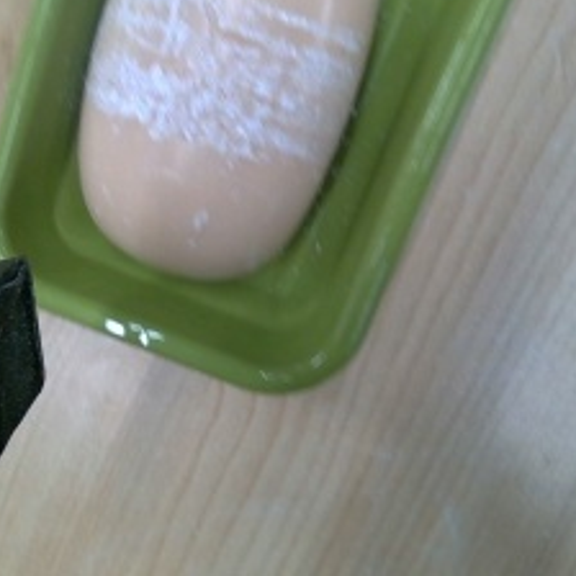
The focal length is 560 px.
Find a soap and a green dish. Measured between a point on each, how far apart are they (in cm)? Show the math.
Soap: pixel (227, 101), depth ~ 11.2 cm
Green dish: pixel (412, 165), depth ~ 11.4 cm
Difference in the image plane ~ 4.0 cm
Depth difference = 11.4 - 11.2 = 0.2 cm
Distance = sqrt(difference in the image plane**2 + depth difference**2) = sqrt(4.0**2 + 0.2**2) = 4.0 cm
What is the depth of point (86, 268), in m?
0.138
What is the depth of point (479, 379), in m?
0.156
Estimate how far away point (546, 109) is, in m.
0.142
